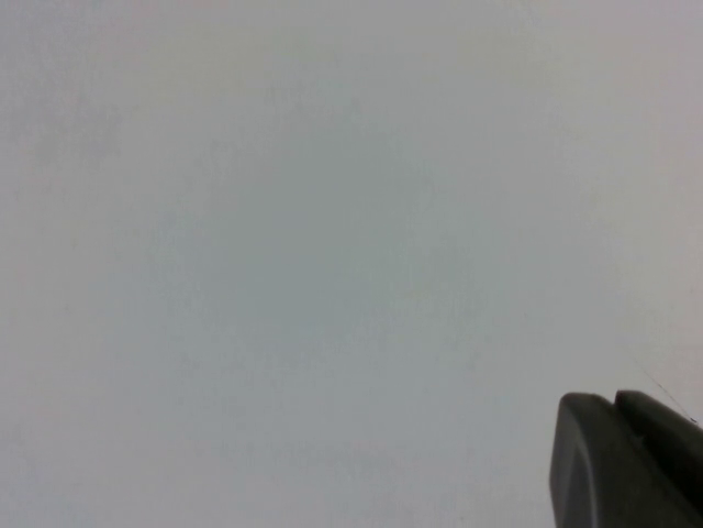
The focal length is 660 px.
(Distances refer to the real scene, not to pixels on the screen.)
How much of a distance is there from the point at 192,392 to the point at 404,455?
0.200m

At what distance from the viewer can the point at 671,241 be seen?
2.034 feet

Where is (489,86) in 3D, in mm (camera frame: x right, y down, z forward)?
(118, -157, 574)

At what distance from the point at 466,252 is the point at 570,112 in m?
0.154

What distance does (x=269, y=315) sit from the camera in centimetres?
55.5

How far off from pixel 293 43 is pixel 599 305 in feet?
1.201

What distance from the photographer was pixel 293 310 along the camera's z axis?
22.00 inches

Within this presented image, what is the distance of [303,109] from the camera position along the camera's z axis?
0.542m

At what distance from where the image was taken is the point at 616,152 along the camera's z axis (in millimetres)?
600

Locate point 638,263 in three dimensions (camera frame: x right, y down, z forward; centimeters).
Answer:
(26.8, -0.3, 62.2)

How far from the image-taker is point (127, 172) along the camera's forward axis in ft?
1.662

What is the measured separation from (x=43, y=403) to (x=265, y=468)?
18.6 centimetres

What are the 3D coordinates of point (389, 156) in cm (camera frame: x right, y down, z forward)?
(3.1, -9.4, 56.1)

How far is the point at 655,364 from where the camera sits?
0.652 m

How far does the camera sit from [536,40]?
0.576m

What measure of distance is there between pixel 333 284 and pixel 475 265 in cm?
13.1

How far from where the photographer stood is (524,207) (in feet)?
1.943

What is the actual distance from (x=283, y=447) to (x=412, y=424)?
118 mm
